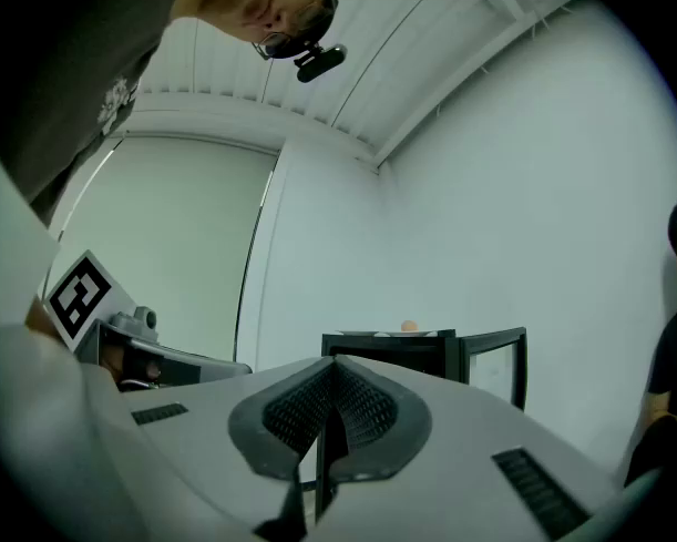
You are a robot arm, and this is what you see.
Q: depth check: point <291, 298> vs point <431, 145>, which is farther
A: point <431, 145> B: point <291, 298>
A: A
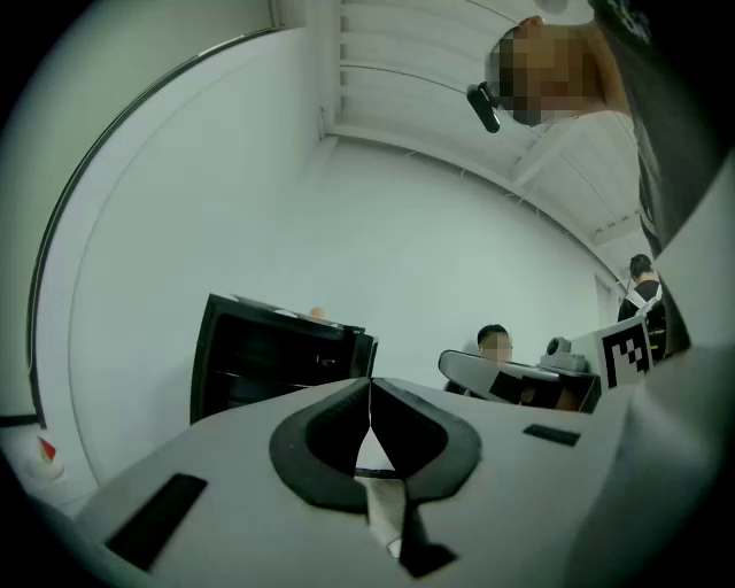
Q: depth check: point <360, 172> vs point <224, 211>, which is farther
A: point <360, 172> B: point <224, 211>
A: A
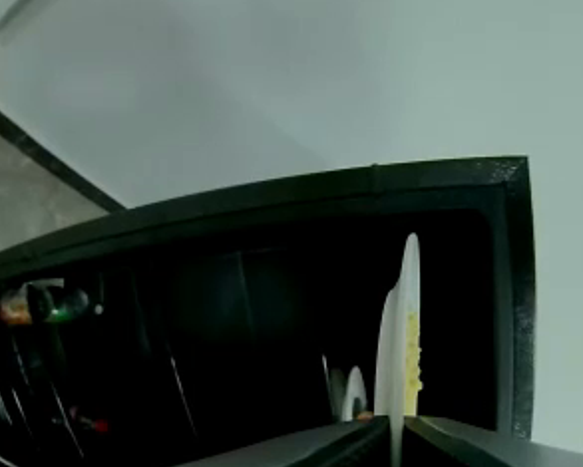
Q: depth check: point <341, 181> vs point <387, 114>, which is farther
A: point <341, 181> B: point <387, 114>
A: B
